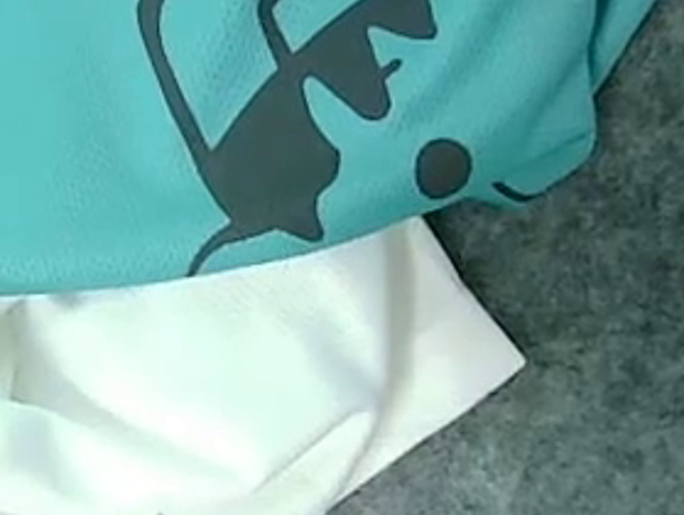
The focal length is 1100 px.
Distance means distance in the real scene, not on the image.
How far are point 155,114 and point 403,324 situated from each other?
0.06m

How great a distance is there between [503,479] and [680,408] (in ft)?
0.12

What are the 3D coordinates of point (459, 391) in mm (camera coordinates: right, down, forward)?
(22, 25, 209)

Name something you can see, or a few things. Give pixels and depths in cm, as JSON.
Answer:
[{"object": "white shirt", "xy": [182, 423], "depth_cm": 18.3}]

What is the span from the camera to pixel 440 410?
0.21 metres

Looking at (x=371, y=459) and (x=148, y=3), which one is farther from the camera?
(x=371, y=459)

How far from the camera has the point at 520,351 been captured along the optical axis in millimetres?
216

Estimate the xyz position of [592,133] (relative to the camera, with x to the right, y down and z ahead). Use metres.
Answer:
(0.043, -0.021, 0.200)

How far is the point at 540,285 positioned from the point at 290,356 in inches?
2.15

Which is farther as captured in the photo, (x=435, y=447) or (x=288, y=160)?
(x=435, y=447)

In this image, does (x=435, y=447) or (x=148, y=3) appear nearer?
(x=148, y=3)

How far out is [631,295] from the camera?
0.22 meters

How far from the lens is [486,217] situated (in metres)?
0.22

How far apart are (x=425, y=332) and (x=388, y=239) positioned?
2.0 cm

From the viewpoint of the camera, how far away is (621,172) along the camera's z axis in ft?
0.71

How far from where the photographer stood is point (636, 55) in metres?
0.22

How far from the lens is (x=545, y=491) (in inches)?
8.50

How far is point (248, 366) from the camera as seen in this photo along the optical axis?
0.19m
